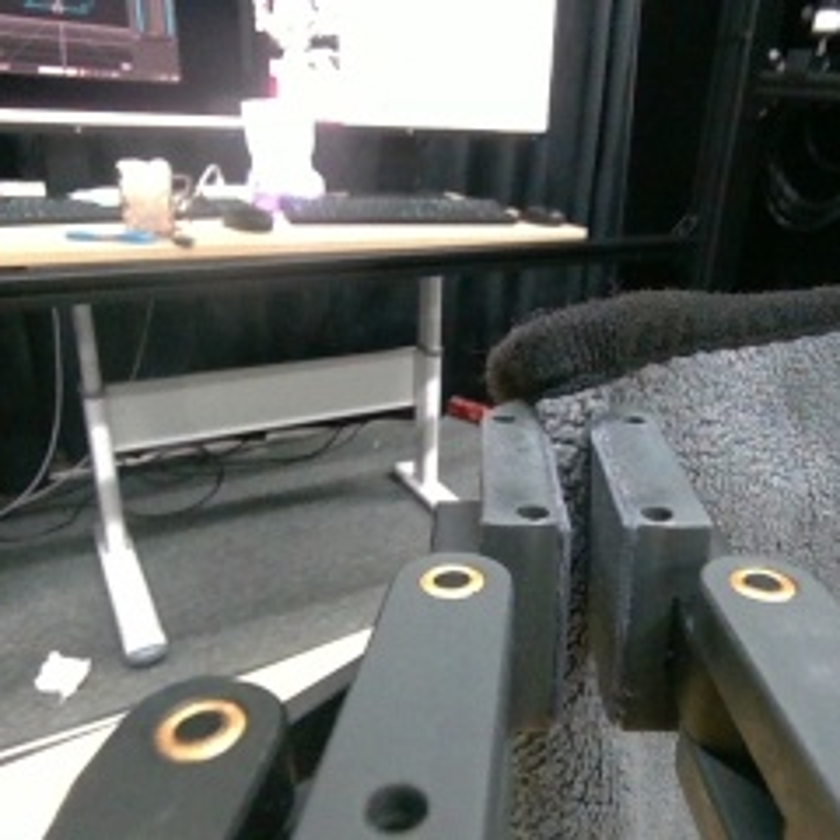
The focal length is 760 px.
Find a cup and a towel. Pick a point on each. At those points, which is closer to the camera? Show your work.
Cup: pixel (155, 190), depth ≈ 111.0 cm
Towel: pixel (824, 390), depth ≈ 15.6 cm
Depths: 15.6 < 111.0
Answer: towel
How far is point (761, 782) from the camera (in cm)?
6.6
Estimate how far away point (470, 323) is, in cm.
235.2
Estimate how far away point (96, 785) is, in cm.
5.0
